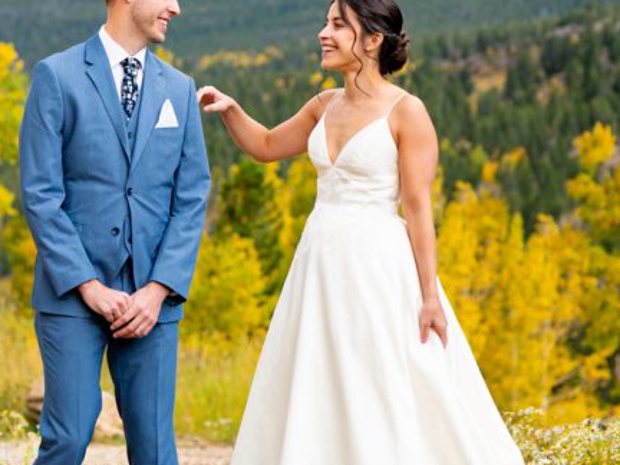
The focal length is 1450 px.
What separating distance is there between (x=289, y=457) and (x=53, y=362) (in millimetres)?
932

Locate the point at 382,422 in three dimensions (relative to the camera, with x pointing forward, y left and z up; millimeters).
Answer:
(5400, -266, -699)

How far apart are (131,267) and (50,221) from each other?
35 cm

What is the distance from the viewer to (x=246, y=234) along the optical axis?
41483 millimetres

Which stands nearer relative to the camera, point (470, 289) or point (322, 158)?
point (322, 158)

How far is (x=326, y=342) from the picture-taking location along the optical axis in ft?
18.1

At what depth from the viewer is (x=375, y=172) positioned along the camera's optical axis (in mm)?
5580

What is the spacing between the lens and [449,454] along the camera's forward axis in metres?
5.44

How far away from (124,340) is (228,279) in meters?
28.5

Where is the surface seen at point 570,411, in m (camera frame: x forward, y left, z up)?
(29.56, -5.23, -3.58)

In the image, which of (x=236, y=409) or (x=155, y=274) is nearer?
(x=155, y=274)

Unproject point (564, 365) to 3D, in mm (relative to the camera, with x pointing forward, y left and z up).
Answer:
(37335, -6472, -3359)

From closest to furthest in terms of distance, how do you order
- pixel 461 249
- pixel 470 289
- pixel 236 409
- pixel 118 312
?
pixel 118 312 < pixel 236 409 < pixel 461 249 < pixel 470 289

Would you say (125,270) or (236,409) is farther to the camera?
(236,409)

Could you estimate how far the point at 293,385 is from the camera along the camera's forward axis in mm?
5446

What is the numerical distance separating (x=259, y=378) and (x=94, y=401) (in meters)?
0.74

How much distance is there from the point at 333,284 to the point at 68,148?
1.14 m

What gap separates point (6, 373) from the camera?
11.3 metres

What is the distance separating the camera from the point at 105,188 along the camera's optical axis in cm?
518

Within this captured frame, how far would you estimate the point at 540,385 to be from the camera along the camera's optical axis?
1292 inches

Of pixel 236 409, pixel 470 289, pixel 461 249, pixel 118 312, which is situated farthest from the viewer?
pixel 470 289

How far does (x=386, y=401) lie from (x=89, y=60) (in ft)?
5.46

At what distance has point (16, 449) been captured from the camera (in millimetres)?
9432
